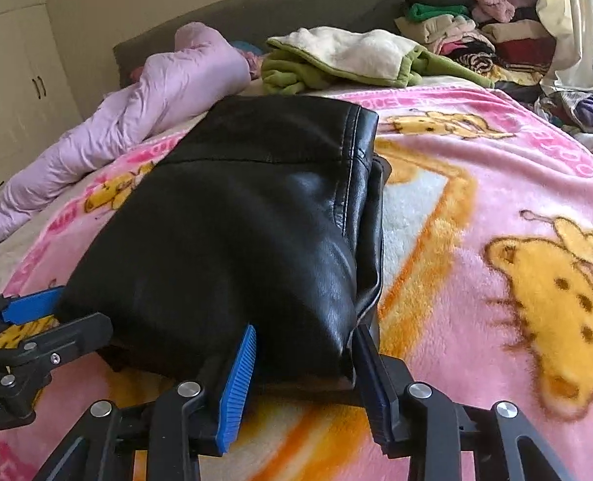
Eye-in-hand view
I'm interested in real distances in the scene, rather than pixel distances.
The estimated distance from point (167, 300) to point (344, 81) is 35.8 inches.
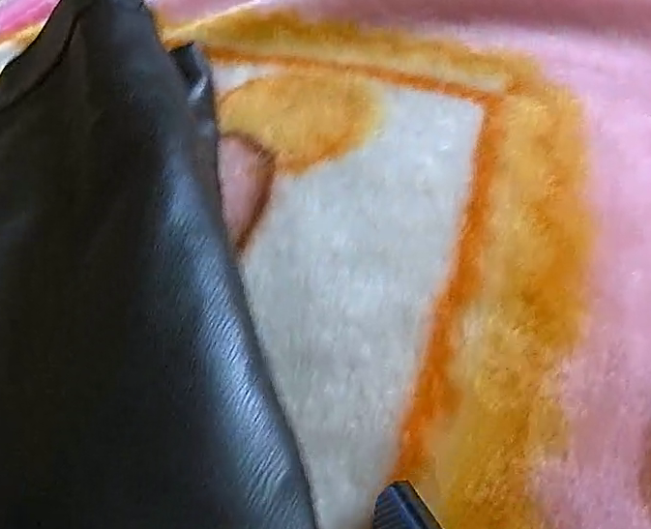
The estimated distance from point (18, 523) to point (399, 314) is 4.1 inches.
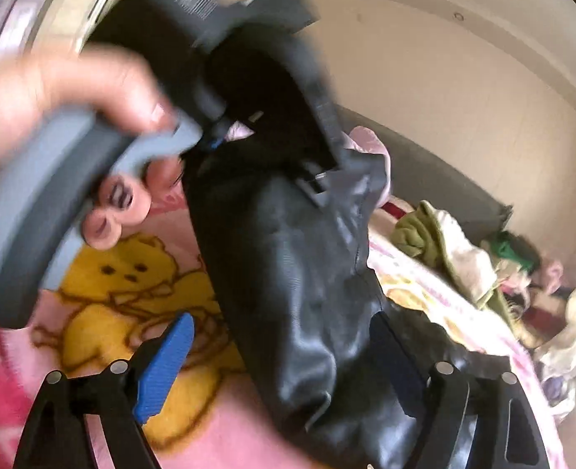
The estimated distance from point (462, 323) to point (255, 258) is 22.2 inches.
